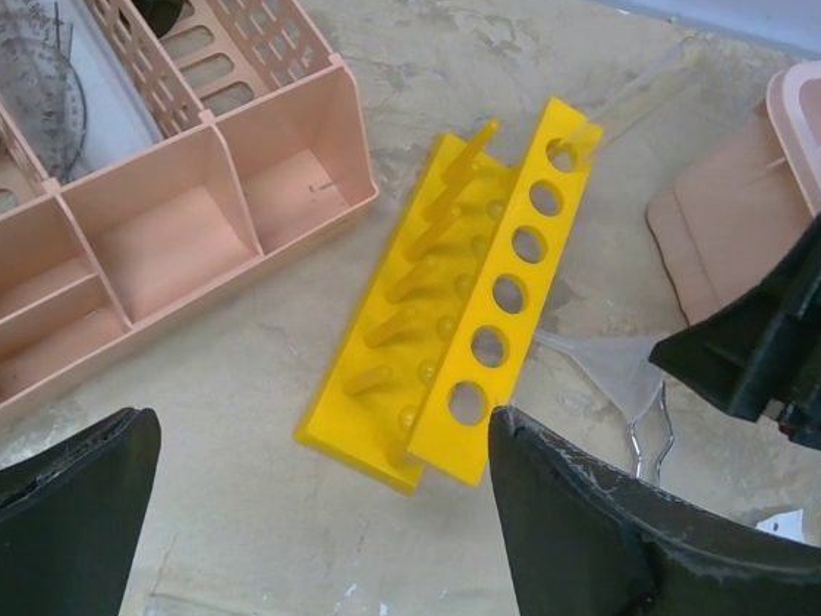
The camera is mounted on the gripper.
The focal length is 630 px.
please estimate depth for the peach slotted organizer at (9, 276)
Report lengths in cm. Just the number. Answer: 31.7
Does reaching the peach slotted organizer at (9, 276) mean moving the hand left or right? Answer: left
